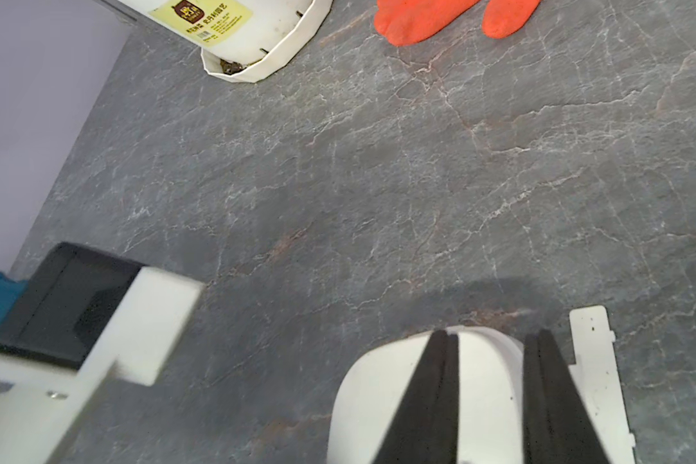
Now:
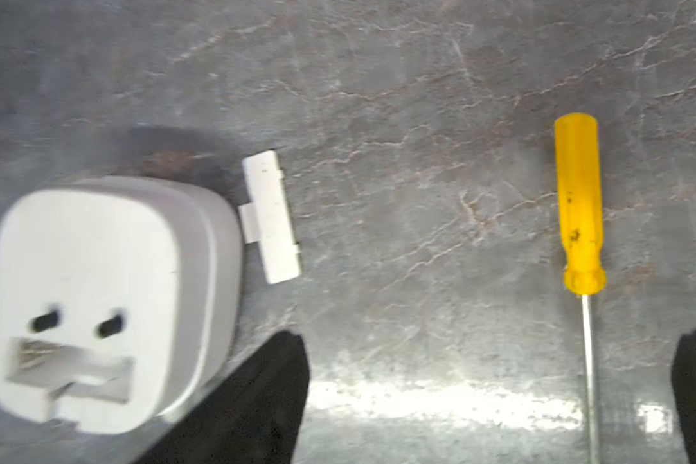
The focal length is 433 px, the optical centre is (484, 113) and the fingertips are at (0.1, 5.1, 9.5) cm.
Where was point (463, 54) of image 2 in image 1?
out of view
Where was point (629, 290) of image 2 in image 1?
out of view
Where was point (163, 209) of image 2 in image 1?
[497, 345]
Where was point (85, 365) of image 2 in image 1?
out of view
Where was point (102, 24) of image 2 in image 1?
[424, 193]
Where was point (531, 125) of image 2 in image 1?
out of view
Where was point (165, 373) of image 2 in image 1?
out of view
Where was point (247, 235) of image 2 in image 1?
[582, 400]
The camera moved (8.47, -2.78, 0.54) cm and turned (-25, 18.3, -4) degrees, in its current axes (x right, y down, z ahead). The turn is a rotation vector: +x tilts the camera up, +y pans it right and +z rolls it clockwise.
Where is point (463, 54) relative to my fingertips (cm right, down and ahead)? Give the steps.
Same point in image 1: out of view, so can't triangulate
Estimated depth ≈ 20.3 cm
Right of the camera ≈ -1.0 cm
Down from the camera ≈ -2.6 cm
From the fingertips = (right, down, depth) - fingertips = (-1.0, -2.6, 20.3) - (0.1, 5.1, 9.5) = (-1.1, -7.7, 10.8) cm
Is that point where the fingertips would close? no
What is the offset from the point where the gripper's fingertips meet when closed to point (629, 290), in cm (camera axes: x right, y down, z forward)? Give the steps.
Same point in image 1: out of view, so can't triangulate
Estimated depth ≈ 18.7 cm
Right of the camera ≈ 6.2 cm
Down from the camera ≈ 7.1 cm
From the fingertips = (right, down, depth) - fingertips = (6.2, 7.1, 18.7) - (0.1, 5.1, 9.5) = (6.1, 2.0, 9.2) cm
Is that point where the fingertips would close? no
